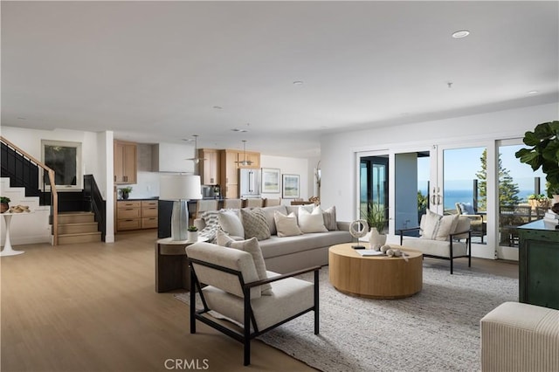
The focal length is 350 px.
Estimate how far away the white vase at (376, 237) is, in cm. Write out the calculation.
Opposite edges: (374, 227), (374, 249)
True size: about 26.5 cm
Size in pixels = 249 - 227 = 22 px
Depth = focal length * true size / size in pixels = 350 * 26.5 / 22 = 421.6 cm
